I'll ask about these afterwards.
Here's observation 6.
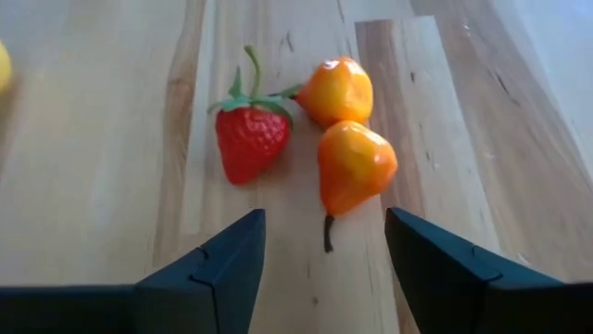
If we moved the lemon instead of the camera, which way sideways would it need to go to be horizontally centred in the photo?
right
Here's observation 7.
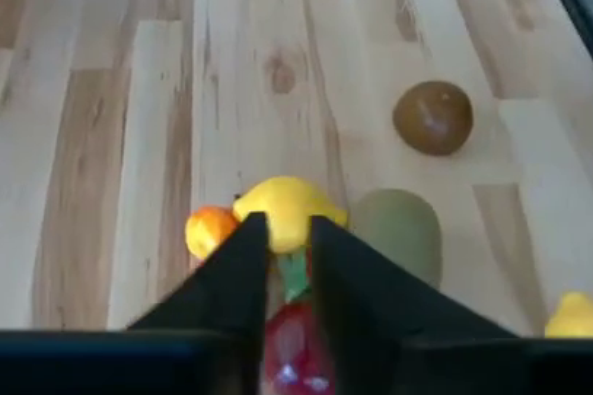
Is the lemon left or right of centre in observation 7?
right
